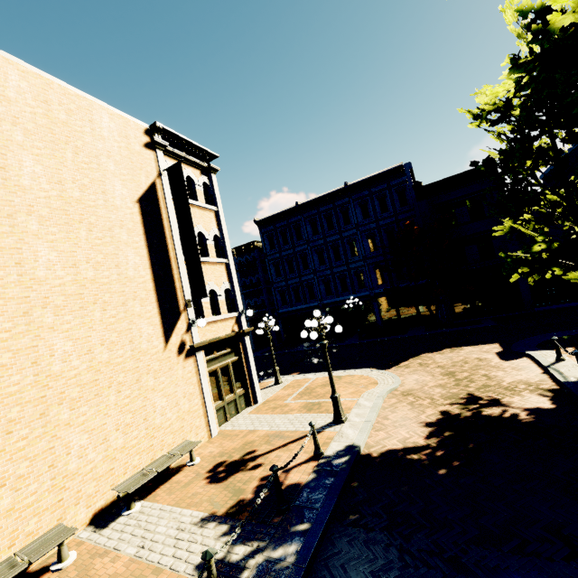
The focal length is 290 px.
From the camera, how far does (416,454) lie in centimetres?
701

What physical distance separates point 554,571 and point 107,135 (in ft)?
45.9

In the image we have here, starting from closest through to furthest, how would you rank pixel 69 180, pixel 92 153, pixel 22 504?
pixel 22 504
pixel 69 180
pixel 92 153

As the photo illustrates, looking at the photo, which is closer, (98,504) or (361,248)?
(98,504)

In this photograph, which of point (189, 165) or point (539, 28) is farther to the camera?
point (189, 165)

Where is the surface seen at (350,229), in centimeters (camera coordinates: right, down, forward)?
(566, -541, 2644)

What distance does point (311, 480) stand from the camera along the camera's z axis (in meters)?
6.67

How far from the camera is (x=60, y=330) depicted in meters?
7.11

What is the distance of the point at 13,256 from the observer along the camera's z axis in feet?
21.7

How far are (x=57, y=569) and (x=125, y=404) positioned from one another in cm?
332

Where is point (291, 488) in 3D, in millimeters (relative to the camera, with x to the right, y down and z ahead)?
(51, 4527, 6570)

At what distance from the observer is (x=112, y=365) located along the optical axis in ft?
26.2

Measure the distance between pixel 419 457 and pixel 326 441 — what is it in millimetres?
2536

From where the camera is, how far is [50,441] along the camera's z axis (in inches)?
255

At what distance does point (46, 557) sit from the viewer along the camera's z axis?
6.04 meters

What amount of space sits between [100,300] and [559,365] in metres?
15.1

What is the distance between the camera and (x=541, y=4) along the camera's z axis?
2.63 metres

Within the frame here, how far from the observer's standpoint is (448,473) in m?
6.12

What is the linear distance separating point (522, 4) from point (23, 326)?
967 centimetres

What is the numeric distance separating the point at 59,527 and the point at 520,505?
29.1ft

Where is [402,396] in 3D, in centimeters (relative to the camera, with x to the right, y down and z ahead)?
(423, 399, 1077)

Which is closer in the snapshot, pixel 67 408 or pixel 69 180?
pixel 67 408

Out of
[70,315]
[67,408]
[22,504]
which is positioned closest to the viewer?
[22,504]
